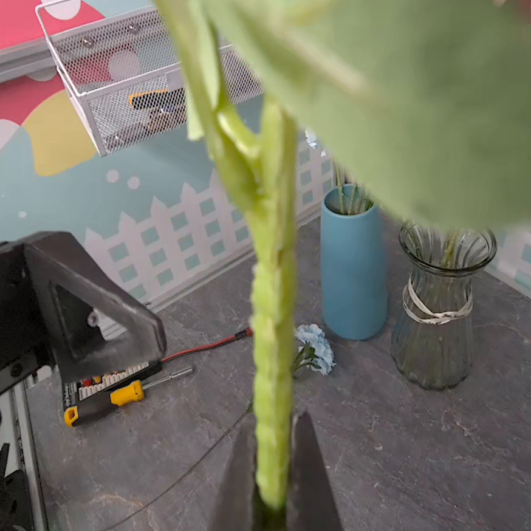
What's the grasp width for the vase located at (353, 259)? 0.088 metres
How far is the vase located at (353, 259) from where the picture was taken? 0.534 metres
